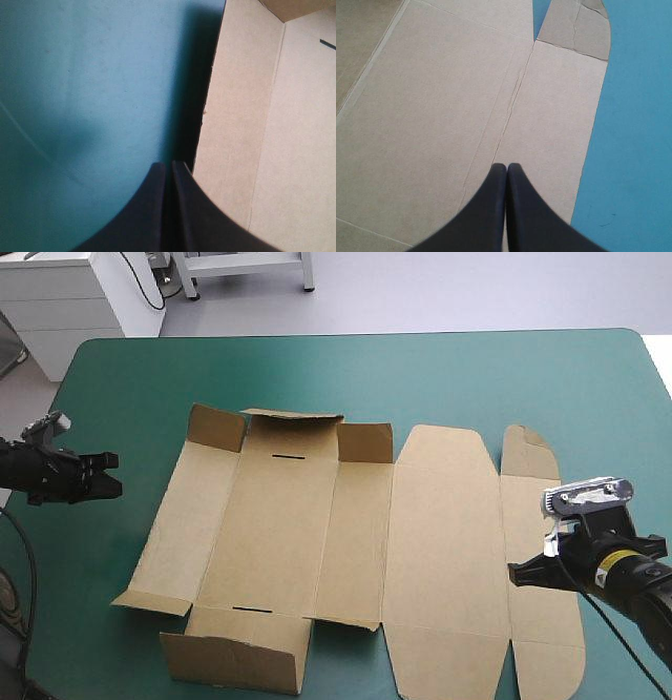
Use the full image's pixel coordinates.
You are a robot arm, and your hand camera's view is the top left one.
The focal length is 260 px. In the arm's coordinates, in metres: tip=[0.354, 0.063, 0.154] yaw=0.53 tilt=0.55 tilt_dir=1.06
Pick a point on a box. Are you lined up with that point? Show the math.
Box: at (273, 158)
Where the gripper would land: (115, 146)
Error right in the image ~ 0.169 m
Error up in the image ~ -0.034 m
Image right, in the arm's axes = (cos(yaw), sin(yaw)) = (cos(0.53), sin(0.53)) = (0.863, 0.506)
Image up, in the arm's axes = (-sin(yaw), cos(yaw)) = (-0.506, 0.863)
Move = error right * image right + error up * image up = 0.169 * (0.863, 0.506) + (-0.034) * (-0.506, 0.863) = (0.163, 0.056) m
Target = tip + move = (0.354, 0.063) + (0.163, 0.056) = (0.517, 0.119) m
Length of the move = sqrt(0.163**2 + 0.056**2) = 0.172 m
Lined up (within 0.02 m)? 0.172 >= 0.02, so no
